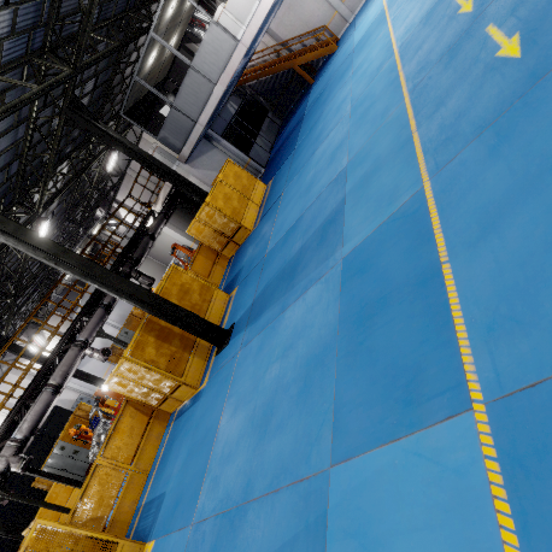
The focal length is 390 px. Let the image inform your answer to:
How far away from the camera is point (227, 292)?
14994 mm

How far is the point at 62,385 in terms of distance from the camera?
1432cm

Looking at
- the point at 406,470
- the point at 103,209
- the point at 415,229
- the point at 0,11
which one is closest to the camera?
the point at 406,470

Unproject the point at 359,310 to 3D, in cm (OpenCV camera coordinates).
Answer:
(130, 54, 578)

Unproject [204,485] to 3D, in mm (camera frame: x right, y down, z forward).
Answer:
(-1377, 4096, 7345)

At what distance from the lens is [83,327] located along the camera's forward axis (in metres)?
16.2

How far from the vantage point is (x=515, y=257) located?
3701mm

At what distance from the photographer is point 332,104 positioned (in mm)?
16526

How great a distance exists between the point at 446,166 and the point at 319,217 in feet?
14.3

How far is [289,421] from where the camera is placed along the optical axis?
582 cm

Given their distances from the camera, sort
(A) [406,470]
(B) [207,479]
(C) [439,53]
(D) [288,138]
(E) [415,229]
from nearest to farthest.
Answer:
(A) [406,470], (E) [415,229], (B) [207,479], (C) [439,53], (D) [288,138]

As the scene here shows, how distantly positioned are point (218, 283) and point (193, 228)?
107 inches

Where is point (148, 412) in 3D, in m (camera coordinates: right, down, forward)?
(-3.94, 4.35, 12.24)

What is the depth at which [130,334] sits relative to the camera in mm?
27184

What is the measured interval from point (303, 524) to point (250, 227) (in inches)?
556

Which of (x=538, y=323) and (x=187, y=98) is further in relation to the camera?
(x=187, y=98)

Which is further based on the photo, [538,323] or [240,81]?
[240,81]

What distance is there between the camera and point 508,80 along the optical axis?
18.5 feet

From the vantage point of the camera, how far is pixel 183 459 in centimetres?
916

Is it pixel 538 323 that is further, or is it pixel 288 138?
pixel 288 138

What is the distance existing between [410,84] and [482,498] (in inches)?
362

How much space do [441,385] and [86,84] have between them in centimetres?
2201

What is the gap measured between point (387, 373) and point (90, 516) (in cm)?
956
